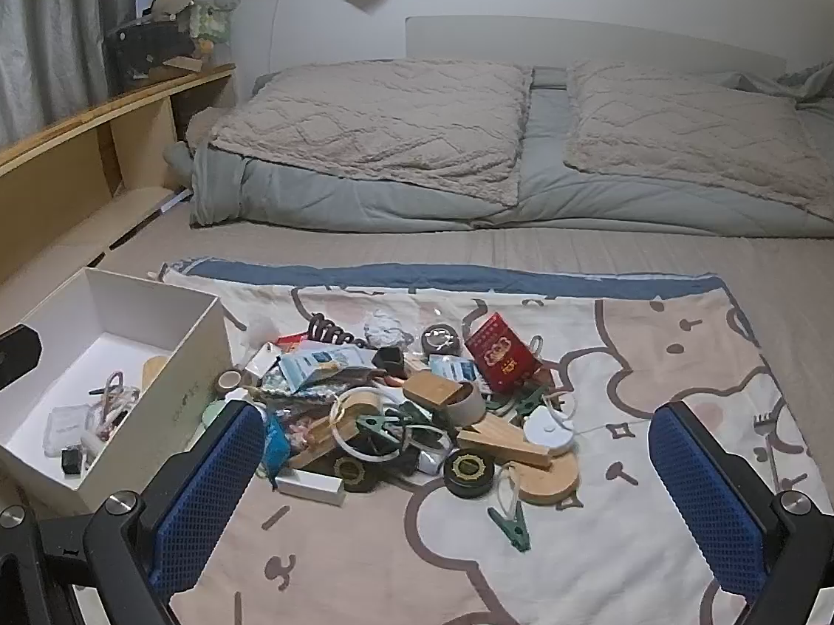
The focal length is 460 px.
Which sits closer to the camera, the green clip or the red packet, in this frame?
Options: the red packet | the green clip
the green clip
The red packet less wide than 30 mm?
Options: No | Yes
No
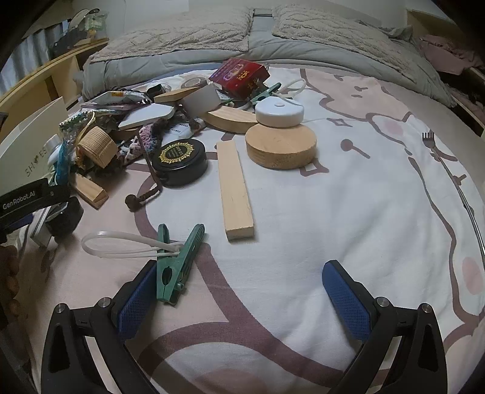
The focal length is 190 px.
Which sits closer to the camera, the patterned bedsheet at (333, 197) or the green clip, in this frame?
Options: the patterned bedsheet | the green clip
the green clip
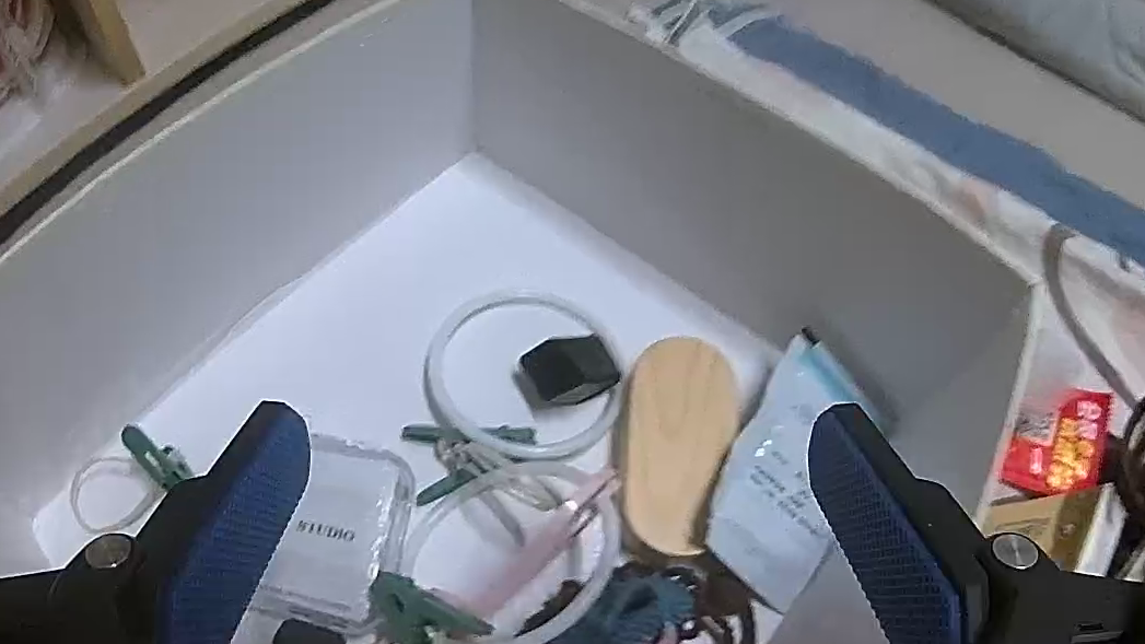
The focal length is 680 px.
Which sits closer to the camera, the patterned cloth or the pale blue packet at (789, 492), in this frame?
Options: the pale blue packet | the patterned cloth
the pale blue packet
